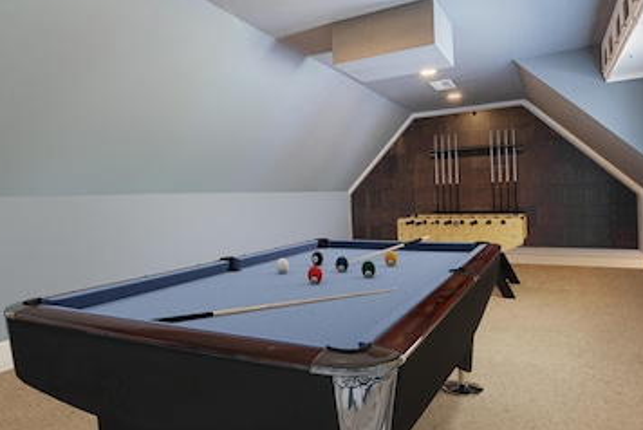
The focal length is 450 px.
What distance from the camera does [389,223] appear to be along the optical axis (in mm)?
6937

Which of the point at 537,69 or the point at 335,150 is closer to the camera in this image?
the point at 537,69

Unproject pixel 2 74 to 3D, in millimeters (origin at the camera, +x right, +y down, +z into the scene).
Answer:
(-1657, -743, 2420)

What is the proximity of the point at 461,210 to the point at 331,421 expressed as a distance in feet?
19.1

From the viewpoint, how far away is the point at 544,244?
590 centimetres

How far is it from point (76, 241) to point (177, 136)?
107 centimetres

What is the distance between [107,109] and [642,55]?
3814 mm

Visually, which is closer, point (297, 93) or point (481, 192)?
point (297, 93)

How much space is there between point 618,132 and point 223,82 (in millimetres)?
3440

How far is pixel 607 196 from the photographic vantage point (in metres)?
5.50

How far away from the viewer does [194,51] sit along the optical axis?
10.2 feet

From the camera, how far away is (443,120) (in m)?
6.47

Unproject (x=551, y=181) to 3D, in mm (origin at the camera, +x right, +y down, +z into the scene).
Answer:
(3036, -456, 5763)

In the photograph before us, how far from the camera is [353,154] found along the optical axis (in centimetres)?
627

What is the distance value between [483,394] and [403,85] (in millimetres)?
3547

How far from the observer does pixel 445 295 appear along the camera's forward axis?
1397 mm

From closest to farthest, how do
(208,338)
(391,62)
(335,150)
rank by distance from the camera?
(208,338)
(391,62)
(335,150)

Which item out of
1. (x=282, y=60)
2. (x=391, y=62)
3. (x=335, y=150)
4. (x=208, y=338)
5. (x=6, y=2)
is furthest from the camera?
(x=335, y=150)

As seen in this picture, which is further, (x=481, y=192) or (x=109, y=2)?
(x=481, y=192)

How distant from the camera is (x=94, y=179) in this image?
349 cm

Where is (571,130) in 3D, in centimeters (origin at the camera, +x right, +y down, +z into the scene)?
(307, -104, 531)

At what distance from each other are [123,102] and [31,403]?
1832 mm

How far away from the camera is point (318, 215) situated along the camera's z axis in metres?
6.46
